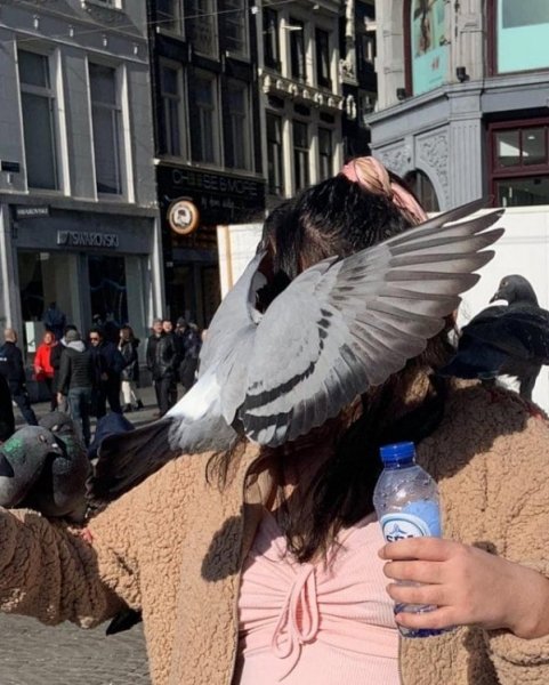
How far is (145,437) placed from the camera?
1.59 m

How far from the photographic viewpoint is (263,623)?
1.44 m

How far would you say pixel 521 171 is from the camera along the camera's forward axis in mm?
11383

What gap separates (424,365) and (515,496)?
0.88 ft

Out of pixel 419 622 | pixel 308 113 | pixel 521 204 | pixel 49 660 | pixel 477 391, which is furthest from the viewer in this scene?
pixel 308 113

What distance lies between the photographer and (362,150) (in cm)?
2706

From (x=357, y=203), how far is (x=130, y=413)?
12.7m

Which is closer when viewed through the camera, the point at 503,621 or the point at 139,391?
the point at 503,621

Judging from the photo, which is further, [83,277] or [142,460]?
[83,277]

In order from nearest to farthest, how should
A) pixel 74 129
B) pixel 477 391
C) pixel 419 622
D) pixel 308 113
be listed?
pixel 419 622 → pixel 477 391 → pixel 74 129 → pixel 308 113

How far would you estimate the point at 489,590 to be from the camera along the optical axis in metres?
1.16

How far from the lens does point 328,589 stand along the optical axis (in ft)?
4.59

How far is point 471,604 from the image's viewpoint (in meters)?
1.15

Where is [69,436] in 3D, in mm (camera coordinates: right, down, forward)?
(-376, 172, 1688)

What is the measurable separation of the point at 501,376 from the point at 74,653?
11.5 ft

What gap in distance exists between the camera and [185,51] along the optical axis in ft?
68.0

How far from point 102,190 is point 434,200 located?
8629 mm

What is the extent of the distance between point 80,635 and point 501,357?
3.85 metres

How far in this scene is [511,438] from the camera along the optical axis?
136cm

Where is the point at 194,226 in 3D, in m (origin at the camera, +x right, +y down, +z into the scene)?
(-1.73, -2.51, 19.97)

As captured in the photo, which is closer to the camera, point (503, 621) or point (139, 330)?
point (503, 621)

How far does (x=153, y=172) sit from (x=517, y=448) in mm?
19098

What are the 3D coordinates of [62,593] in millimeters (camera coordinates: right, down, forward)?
(-365, 431, 1587)
